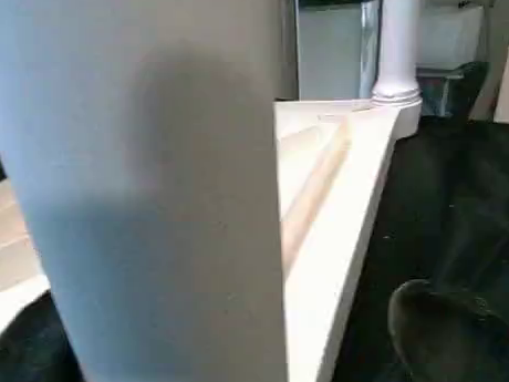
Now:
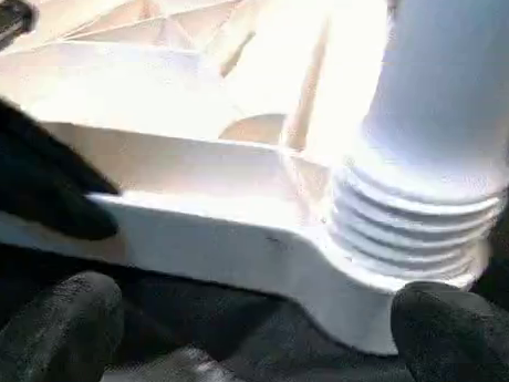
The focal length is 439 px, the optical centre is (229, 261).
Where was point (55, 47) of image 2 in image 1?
[18, 232]
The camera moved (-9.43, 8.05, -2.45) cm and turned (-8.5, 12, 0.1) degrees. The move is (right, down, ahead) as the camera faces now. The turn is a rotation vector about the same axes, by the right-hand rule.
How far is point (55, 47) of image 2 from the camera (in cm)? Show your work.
Match in image 1: (18, 232)
Lens distortion: small
Without the rotation = (18, 232) rotated by (8.5, -12, -0.1) degrees = (-117, 157)
Shift in x = -117 - 55 = -172 px
Pixels from centre = -117 - 229 = -346 px
Depth = (focal length * move right - pixels from centre * move ahead) / shift = (439 * (-9.43) - (-346) * (-2.45)) / (-172) = (-4139.77 - 847.7) / (-172) = -4987.47 / (-172) = 29.0 cm
